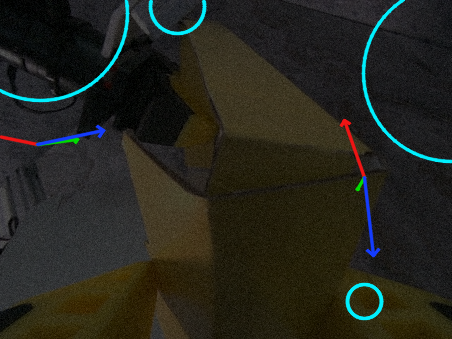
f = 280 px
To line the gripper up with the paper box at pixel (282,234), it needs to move 1.0 cm right.
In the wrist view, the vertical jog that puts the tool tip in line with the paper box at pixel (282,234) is 3.8 cm up.
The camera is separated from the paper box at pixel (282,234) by 5.3 cm.
